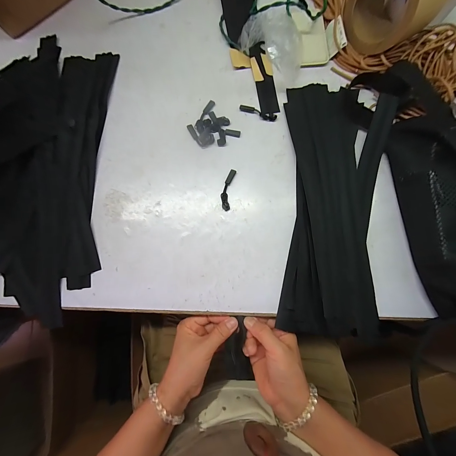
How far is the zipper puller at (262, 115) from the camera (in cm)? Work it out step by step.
Edge pixels: (239, 107), (276, 119)
Real size ≈ 6.2 cm
Apparent size = sqrt((276 - 239)^2 + (119 - 107)^2) = 39 px
Focal length ≈ 220 px
Depth = focal length * real size / apparent size = 220 * 6.2 / 39 = 35.0 cm
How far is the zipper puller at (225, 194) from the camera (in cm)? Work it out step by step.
Edge pixels: (232, 169), (225, 211)
Real size ≈ 6.4 cm
Apparent size = sqrt((232 - 225)^2 + (211 - 169)^2) = 43 px
Depth = focal length * real size / apparent size = 220 * 6.4 / 43 = 32.7 cm
